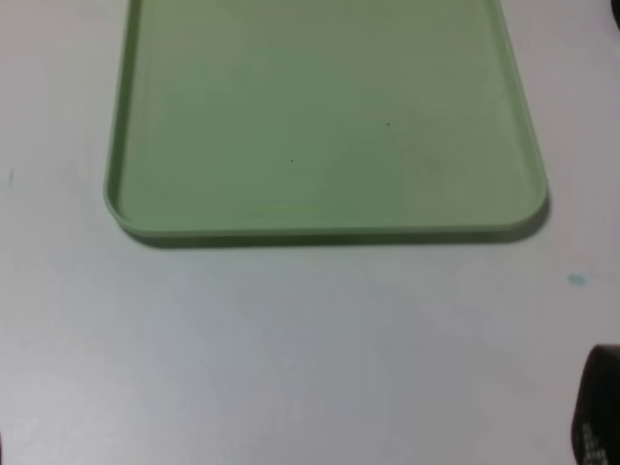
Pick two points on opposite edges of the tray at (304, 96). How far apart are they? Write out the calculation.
True size ≈ 25.9 cm
Edge pixels: (117, 98), (523, 98)
Apparent size = 523 - 117 = 406 px
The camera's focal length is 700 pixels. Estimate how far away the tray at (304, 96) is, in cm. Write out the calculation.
Depth = focal length · true size / apparent size = 700 · 25.9 / 406 = 44.7 cm
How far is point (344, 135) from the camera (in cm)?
44.2
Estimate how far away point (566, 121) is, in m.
0.447
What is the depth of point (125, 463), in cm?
34.4
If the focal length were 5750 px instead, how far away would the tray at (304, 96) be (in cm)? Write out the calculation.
Depth = focal length · true size / apparent size = 5750 · 25.9 / 406 = 366.8 cm
